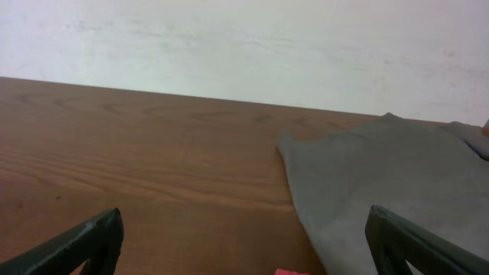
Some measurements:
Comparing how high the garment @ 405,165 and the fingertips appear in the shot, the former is higher.
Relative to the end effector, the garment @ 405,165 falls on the right.
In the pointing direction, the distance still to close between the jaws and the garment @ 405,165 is 26.8 centimeters.
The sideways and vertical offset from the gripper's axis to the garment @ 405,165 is 25.8 centimeters right and 13.3 centimeters down.
